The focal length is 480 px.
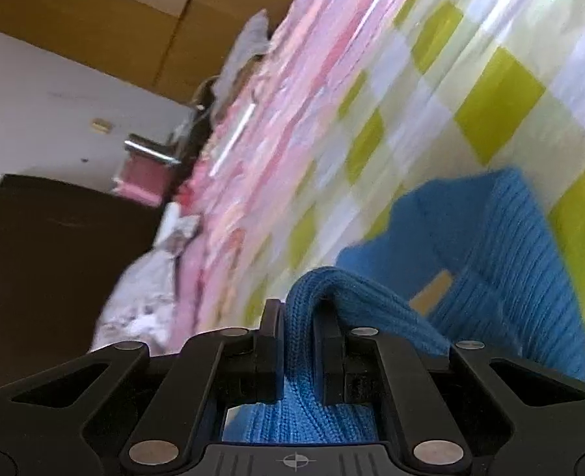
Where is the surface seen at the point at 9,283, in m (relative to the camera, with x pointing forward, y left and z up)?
(1.184, 0.783, -0.141)

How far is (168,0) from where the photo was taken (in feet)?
6.50

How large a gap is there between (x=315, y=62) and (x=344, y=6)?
0.10 metres

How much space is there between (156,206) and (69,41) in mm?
1179

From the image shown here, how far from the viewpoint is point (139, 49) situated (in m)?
2.14

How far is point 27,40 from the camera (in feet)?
6.74

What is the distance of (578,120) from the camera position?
0.607 feet

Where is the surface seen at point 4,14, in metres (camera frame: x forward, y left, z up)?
(1.946, 1.468, 1.092)

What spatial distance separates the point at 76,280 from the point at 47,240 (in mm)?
174

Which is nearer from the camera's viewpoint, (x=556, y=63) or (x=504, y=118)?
(x=556, y=63)

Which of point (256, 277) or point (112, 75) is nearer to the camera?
point (256, 277)

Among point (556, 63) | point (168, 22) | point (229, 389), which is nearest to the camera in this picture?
point (229, 389)

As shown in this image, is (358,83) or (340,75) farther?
(340,75)

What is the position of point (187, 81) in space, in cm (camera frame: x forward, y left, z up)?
(226.3, 52.2, 76.4)

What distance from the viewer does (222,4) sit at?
6.575 feet

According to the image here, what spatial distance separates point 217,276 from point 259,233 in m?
0.21

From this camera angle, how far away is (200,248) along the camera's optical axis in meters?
0.96

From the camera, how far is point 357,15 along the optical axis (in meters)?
0.56

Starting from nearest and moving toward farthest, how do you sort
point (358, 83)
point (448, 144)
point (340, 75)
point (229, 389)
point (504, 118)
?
point (229, 389) → point (504, 118) → point (448, 144) → point (358, 83) → point (340, 75)

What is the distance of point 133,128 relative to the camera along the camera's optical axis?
205.8 cm

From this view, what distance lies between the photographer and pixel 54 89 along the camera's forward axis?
6.431ft

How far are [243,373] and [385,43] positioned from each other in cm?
40.8

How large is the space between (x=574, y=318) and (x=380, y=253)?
0.477ft
